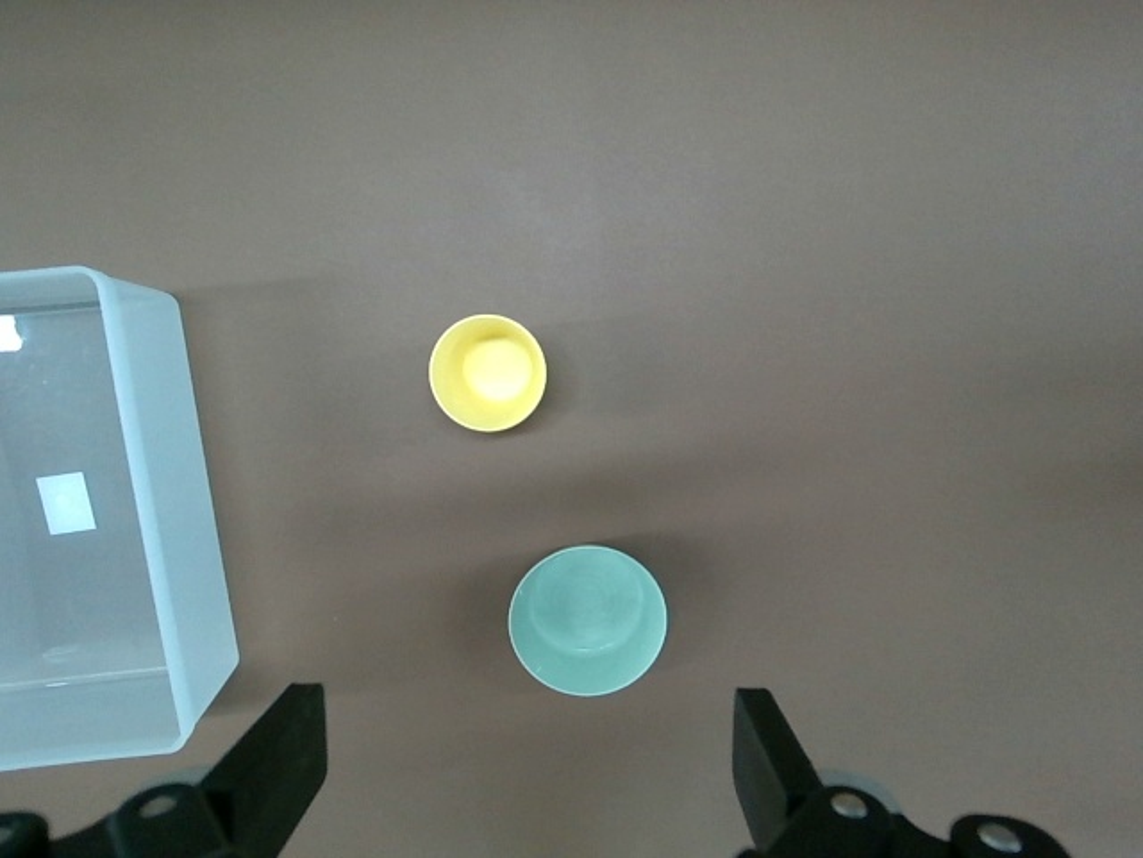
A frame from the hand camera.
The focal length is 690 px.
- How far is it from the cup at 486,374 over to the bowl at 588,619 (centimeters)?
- 21.5 centimeters.
